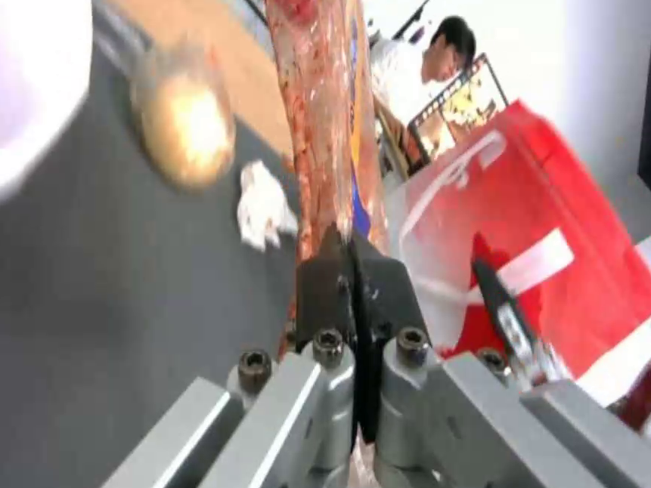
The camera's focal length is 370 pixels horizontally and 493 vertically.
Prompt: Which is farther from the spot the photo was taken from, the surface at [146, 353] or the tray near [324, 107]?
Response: The surface at [146, 353]

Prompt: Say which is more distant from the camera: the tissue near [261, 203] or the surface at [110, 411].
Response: The tissue near [261, 203]

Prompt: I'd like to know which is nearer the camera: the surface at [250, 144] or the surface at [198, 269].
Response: The surface at [198, 269]

